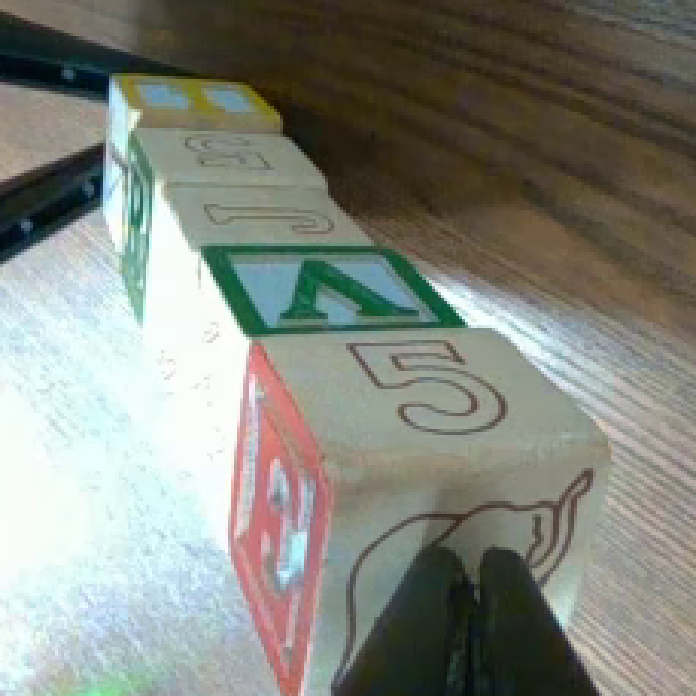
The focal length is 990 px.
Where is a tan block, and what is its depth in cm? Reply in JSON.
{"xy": [417, 448], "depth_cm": 9.4}
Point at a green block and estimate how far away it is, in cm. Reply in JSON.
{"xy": [302, 287], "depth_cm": 12.6}
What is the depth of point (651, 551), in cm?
16.2
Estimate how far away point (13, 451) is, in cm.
34.8
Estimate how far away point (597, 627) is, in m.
0.172
